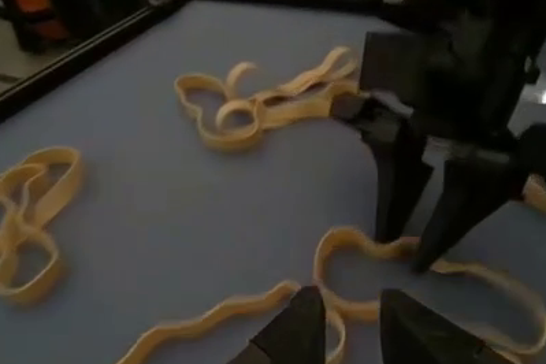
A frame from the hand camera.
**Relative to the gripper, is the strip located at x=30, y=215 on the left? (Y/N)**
Y.

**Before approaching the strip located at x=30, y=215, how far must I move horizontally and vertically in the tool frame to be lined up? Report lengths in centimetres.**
23.7cm left, 4.9cm down.

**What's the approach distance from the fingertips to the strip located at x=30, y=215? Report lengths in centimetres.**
~23.6cm.

